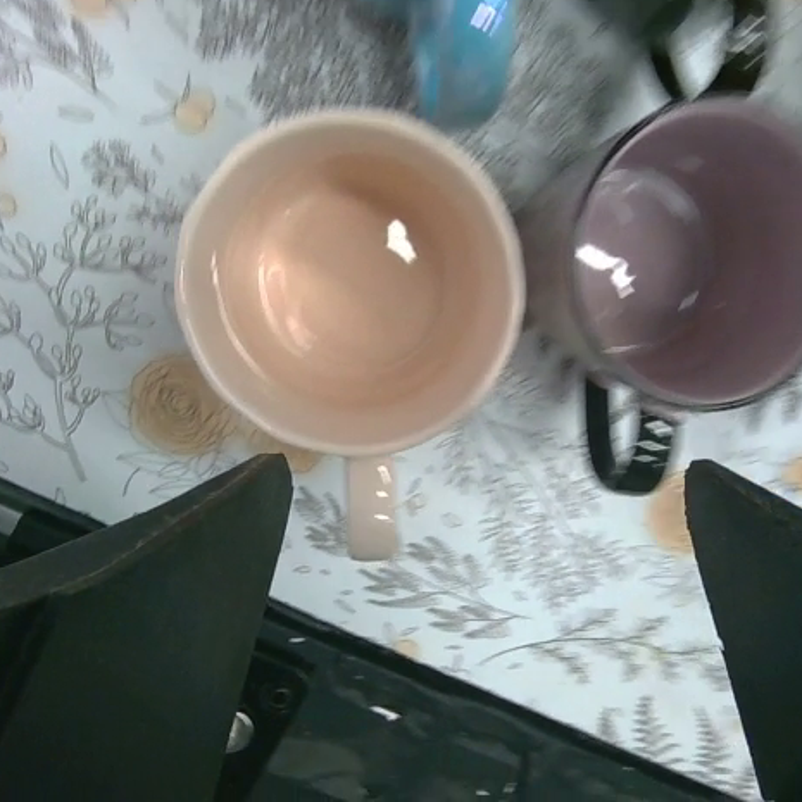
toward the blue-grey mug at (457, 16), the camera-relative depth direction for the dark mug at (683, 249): closer
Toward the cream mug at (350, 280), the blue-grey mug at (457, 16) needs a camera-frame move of 3 centimetres left, 6 centimetres down and 2 centimetres forward.
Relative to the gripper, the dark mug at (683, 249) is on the right.
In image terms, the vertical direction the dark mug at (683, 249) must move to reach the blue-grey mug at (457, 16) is up.
